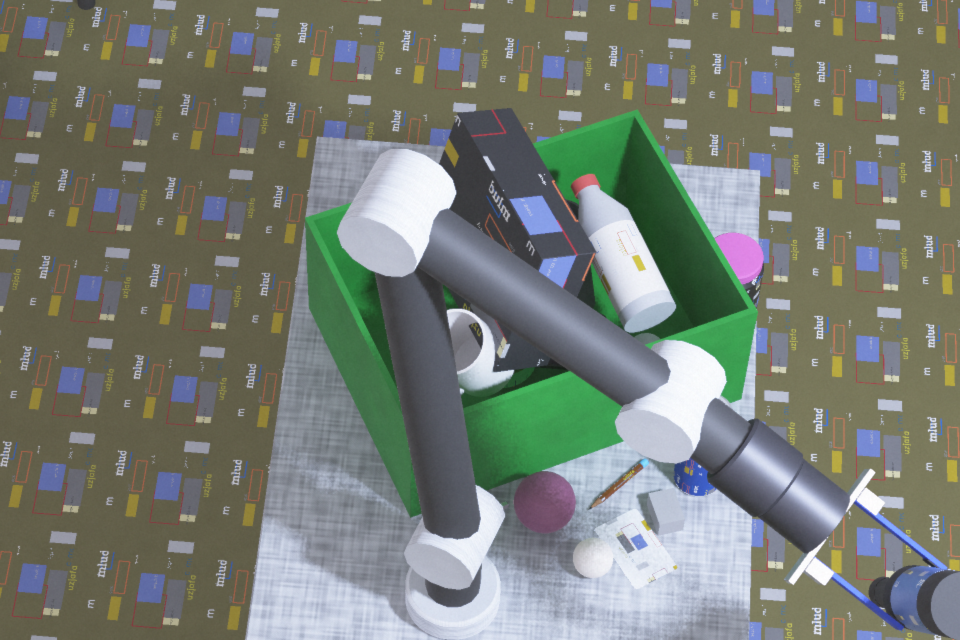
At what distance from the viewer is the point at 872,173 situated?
4149 millimetres

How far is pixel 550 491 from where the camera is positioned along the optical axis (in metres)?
2.910

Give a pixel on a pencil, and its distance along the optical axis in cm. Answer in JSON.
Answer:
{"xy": [620, 482], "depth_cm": 298.7}

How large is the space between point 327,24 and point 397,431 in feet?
5.016

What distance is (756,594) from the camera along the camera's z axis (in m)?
3.727

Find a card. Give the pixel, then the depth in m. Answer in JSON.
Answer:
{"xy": [636, 549], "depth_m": 2.948}

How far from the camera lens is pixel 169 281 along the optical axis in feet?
13.128

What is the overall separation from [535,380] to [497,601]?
300mm

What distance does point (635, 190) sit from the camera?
3153 millimetres

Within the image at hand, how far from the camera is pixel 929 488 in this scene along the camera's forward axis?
383.1 cm

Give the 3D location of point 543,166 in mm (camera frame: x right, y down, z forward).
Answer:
(67, -161, 2888)

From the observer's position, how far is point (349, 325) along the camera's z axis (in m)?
2.941

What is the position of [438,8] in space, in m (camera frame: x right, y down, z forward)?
(-0.065, -0.490, 4.317)

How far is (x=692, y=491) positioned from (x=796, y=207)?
3.970 ft

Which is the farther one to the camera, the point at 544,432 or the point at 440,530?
the point at 544,432

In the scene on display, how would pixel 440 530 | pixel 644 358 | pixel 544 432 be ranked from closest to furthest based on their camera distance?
pixel 644 358, pixel 440 530, pixel 544 432

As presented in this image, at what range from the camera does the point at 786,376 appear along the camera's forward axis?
12.904 feet

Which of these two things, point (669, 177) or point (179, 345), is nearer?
point (669, 177)

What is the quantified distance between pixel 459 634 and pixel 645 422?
0.499m
